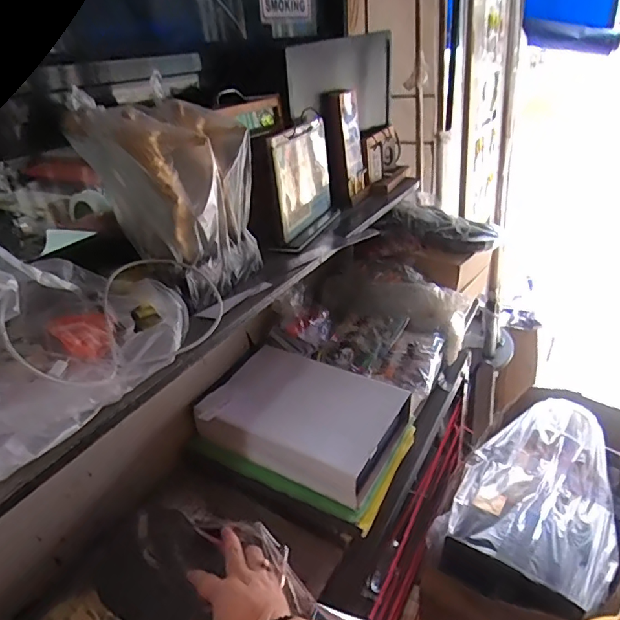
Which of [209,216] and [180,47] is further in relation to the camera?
[180,47]

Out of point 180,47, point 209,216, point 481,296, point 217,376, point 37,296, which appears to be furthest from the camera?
point 481,296

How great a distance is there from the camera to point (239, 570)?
52.7 centimetres

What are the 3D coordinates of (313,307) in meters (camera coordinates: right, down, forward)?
(0.007, -0.005, 1.010)

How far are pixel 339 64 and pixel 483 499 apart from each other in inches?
36.84

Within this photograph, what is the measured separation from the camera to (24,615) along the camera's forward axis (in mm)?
610

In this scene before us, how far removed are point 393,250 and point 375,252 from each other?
0.139ft

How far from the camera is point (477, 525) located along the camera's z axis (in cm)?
84.5

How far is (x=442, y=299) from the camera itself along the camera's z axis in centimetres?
101.3

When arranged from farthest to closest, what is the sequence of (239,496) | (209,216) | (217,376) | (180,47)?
(180,47) > (217,376) > (239,496) > (209,216)

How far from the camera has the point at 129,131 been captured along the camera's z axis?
2.062 ft

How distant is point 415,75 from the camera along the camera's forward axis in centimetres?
121.8

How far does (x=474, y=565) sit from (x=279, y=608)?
17.77 inches

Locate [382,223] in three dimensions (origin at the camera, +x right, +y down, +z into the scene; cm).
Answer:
(16.9, -20.0, 115.6)

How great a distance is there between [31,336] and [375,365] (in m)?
0.545

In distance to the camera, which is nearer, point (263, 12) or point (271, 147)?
point (271, 147)

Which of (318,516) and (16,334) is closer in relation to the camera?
(16,334)

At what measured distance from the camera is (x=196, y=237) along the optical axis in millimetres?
665

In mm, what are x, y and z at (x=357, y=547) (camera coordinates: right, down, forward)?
(65, 324, 681)

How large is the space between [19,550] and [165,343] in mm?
315

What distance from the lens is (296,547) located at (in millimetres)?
694

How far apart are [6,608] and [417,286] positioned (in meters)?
0.800

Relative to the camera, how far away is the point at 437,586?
0.874 m
